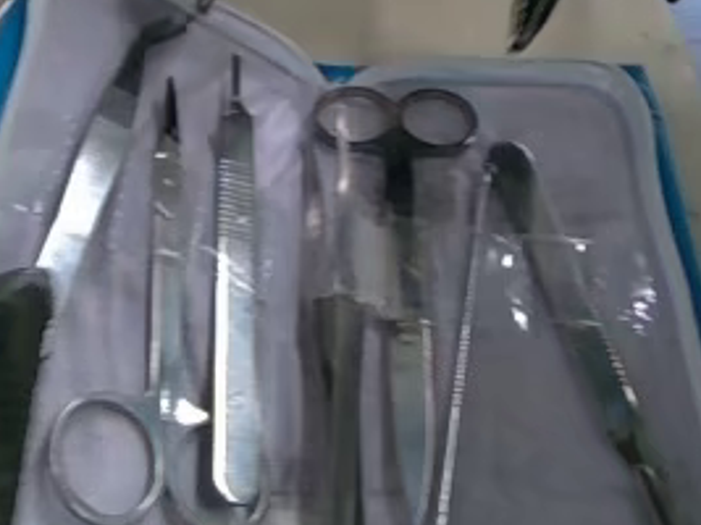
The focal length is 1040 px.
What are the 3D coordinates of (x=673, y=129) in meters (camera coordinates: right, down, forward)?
(0.087, -0.036, 0.279)

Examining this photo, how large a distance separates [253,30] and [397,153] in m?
0.06

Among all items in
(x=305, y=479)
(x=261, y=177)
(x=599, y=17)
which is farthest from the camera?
(x=599, y=17)

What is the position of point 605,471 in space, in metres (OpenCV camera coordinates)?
(0.050, 0.041, 0.207)

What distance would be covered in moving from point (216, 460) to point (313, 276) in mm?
51

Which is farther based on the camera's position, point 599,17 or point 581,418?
point 599,17

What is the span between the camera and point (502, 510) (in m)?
0.20

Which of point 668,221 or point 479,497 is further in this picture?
point 668,221

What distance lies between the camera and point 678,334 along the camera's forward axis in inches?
9.07

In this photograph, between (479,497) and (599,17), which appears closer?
(479,497)

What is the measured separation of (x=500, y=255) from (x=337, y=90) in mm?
69

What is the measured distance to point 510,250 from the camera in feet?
0.81

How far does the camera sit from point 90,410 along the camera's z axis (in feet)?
0.67

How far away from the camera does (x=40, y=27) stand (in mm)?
240

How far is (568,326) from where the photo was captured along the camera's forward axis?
23.1cm

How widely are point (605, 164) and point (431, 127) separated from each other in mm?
46

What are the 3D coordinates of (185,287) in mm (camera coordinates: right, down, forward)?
(-37, 5, 227)

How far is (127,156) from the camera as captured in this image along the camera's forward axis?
23.8 cm

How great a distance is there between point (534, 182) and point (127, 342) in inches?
4.35

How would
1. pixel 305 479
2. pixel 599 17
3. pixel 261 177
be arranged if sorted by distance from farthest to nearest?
pixel 599 17, pixel 261 177, pixel 305 479

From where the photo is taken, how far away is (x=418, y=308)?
9.11 inches

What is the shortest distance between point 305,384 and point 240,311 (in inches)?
0.91

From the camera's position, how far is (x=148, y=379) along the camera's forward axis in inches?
8.28
